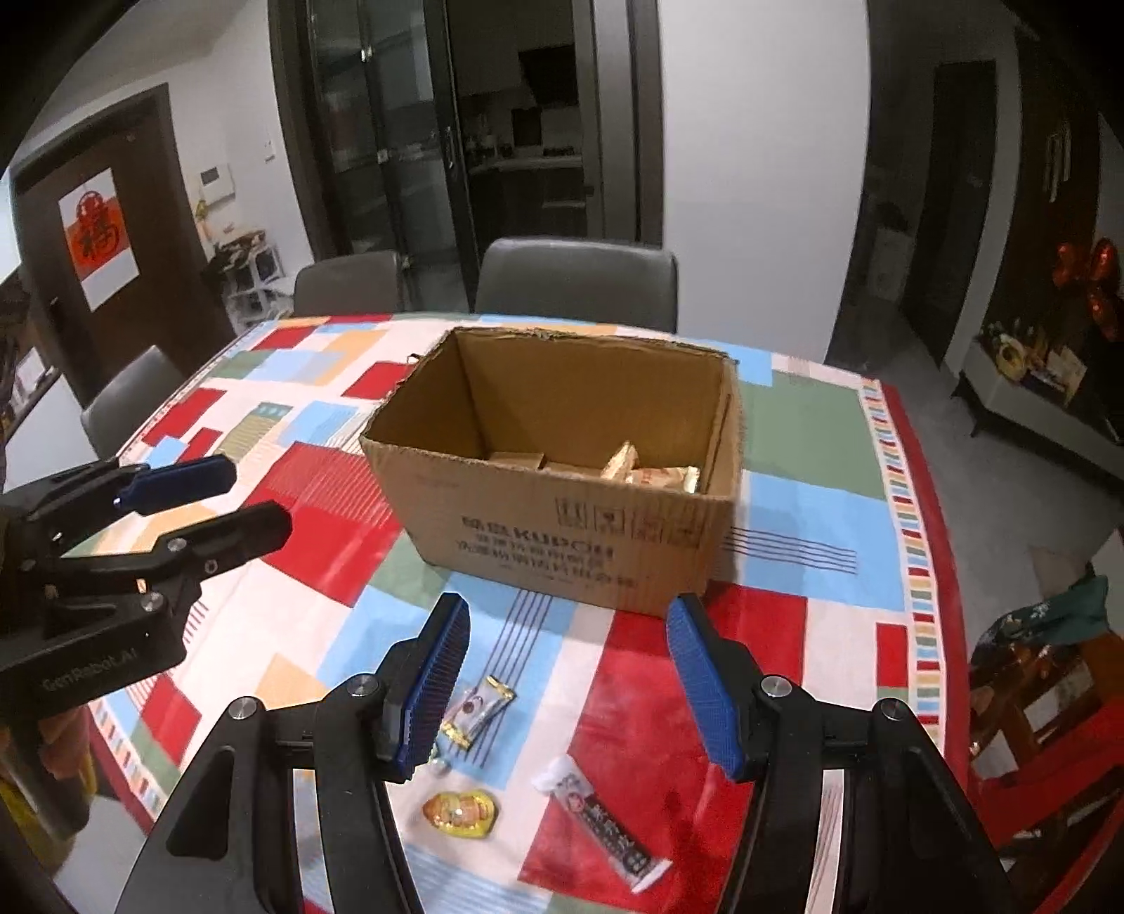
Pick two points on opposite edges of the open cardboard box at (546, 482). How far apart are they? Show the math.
Physical span ≈ 20.7 cm
Endpoints: (524, 589), (579, 329)
Apparent span = √((579 - 524)² + (589 - 329)²) = 266 px
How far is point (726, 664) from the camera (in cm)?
8.4
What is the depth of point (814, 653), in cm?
28.4
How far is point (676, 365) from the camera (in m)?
0.31
